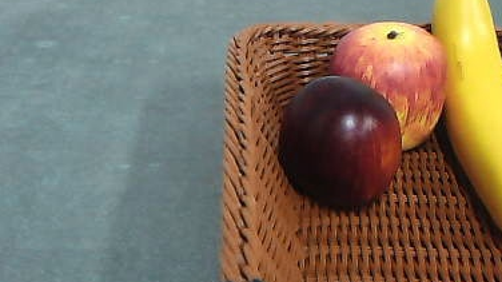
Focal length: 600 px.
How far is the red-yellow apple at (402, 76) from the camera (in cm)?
35.0
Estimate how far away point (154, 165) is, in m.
0.372
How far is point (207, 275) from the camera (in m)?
0.292
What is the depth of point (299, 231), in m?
0.309
